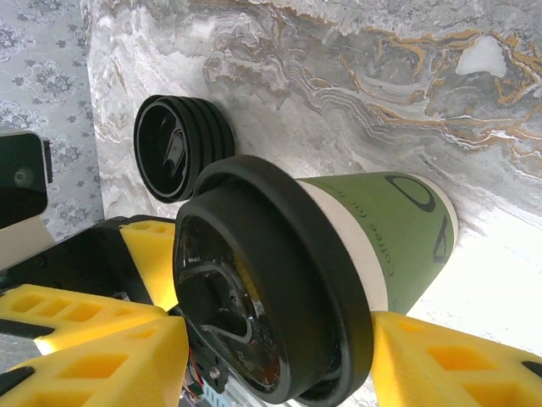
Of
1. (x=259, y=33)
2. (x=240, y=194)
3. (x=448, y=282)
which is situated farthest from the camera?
(x=259, y=33)

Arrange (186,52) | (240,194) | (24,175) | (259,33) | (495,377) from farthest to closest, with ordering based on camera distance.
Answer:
(186,52) > (259,33) > (24,175) > (240,194) > (495,377)

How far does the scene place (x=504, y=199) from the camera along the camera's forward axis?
162 mm

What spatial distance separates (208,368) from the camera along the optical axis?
0.400m

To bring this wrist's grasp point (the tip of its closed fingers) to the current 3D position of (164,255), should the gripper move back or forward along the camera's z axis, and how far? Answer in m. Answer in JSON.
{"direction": "forward", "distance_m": 0.088}

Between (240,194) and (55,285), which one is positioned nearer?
(240,194)

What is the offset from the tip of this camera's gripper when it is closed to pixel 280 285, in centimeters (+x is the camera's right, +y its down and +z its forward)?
(0.1, -1.5, -1.2)

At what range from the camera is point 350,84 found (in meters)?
0.206

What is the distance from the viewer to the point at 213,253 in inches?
3.93

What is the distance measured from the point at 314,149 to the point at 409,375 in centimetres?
18.5

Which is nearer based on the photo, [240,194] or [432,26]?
[240,194]

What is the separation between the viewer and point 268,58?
248 millimetres

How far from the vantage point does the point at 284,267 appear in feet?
0.269

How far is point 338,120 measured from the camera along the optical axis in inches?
8.58

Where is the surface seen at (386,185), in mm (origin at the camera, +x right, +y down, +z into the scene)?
(51, -8, 147)

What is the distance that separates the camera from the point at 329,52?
21.1cm

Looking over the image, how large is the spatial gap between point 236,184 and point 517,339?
0.577 ft

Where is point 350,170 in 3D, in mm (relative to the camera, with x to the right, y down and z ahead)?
(52, -22, 220)

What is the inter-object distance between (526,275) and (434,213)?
6.1 centimetres

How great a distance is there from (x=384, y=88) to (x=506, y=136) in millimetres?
68

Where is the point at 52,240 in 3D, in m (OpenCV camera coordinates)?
(-0.118, 0.020, 0.176)

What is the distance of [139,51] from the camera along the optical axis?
0.376 m

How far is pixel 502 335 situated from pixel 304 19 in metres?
0.223

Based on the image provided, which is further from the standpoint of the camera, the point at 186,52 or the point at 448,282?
the point at 186,52

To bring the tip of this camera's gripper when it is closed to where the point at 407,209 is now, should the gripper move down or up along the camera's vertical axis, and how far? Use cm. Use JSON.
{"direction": "up", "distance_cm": 3.3}

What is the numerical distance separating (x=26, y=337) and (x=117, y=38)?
408 mm

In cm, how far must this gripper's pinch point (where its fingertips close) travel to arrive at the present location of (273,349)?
0.7
